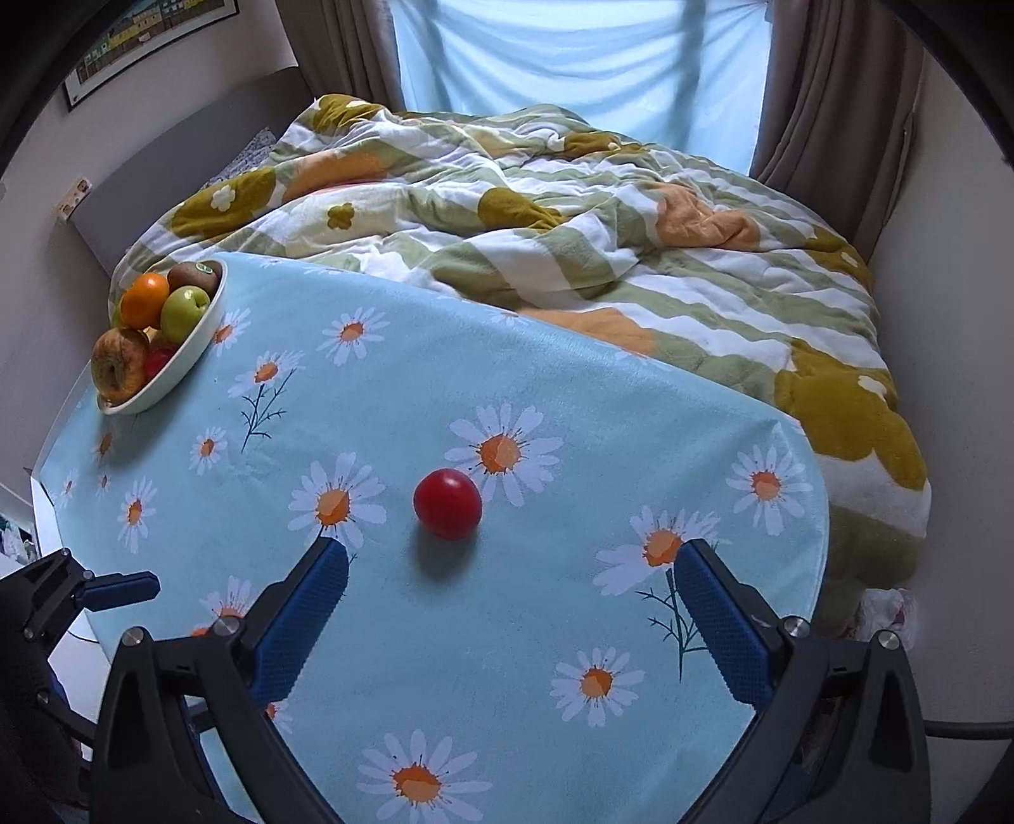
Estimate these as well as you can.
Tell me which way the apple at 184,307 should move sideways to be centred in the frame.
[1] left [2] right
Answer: 2
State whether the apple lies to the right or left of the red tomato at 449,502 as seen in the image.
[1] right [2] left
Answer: 2
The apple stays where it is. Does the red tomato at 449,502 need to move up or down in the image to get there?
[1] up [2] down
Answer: 1
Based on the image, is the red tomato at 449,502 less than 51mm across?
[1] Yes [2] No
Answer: 1
